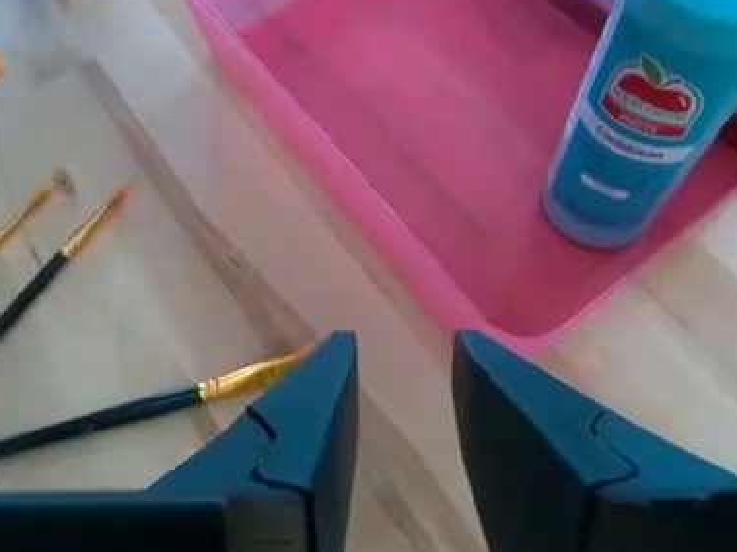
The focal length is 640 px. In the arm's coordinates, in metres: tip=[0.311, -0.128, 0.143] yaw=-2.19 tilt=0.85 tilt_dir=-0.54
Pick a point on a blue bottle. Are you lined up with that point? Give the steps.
Blue bottle: at (679, 84)
Spot straight below the gripper: (420, 488)
Gap right in the image ≈ 0.082 m
Gap up in the image ≈ 0.100 m
Image right, in the arm's axes = (cos(yaw), sin(yaw)) = (cos(-2.19), sin(-2.19)) = (-0.580, -0.814)
Image up, in the arm's axes = (-sin(yaw), cos(yaw)) = (0.814, -0.580)
Move = gap right * image right + gap up * image up = 0.082 * (-0.580, -0.814) + 0.100 * (0.814, -0.580) = (0.034, -0.125) m
New position = tip + move = (0.311, -0.128) + (0.034, -0.125) = (0.345, -0.253) m
Distance to move = sqrt(0.034^2 + (-0.125)^2) = 0.130 m
Lined up (within 0.02 m)? 0.130 >= 0.02, so no
